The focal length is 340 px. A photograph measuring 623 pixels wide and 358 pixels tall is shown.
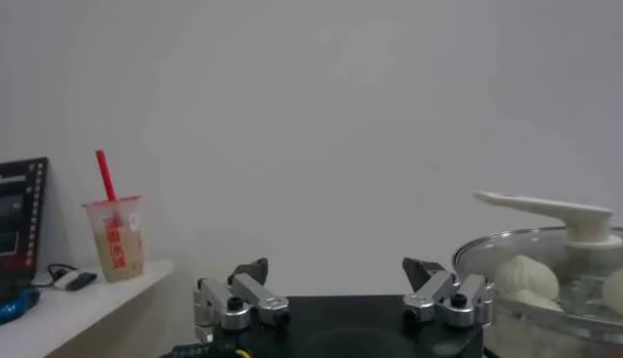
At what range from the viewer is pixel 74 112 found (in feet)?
2.315

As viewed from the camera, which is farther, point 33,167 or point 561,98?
point 33,167

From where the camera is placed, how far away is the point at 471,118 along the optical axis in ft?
2.066

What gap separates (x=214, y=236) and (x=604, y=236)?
0.628 metres

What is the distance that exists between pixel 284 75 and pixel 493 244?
0.471 metres

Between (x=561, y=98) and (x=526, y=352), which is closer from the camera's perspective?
(x=526, y=352)

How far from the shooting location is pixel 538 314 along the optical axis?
0.282 metres

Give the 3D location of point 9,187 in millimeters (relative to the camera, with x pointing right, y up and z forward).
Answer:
(-628, -18, 707)

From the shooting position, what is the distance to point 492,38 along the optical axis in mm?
611

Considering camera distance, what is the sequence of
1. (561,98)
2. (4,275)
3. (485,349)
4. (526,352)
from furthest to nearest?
(4,275), (561,98), (485,349), (526,352)

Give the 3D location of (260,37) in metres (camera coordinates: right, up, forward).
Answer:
(-0.098, 0.273, 0.654)

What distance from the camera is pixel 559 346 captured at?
275 mm

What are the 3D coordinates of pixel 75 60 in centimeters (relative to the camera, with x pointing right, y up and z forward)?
(-48.1, 24.0, 69.3)

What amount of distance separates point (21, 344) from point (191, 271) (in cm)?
31.6

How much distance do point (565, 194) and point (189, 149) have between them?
74.4 cm

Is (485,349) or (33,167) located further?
(33,167)

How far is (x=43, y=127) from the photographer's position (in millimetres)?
714

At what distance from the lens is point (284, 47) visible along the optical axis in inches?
25.67

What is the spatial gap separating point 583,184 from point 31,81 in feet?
3.677

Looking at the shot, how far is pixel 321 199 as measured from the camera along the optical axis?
2.213ft

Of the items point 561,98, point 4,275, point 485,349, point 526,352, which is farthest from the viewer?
point 4,275

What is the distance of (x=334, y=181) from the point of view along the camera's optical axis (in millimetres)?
668

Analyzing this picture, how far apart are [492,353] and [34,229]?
0.828 meters
